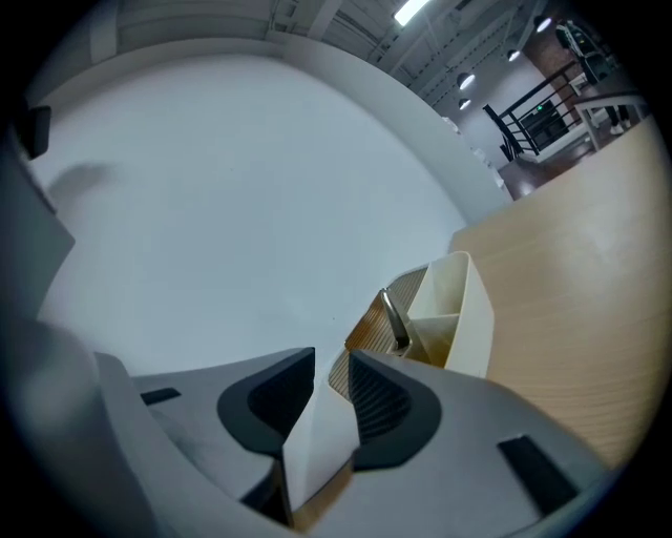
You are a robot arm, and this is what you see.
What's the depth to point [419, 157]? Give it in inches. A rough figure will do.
30 in

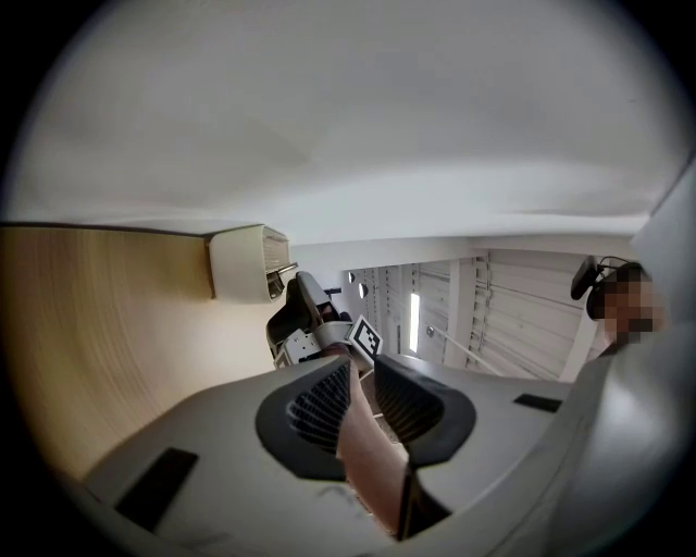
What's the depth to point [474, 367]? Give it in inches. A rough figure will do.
80 in

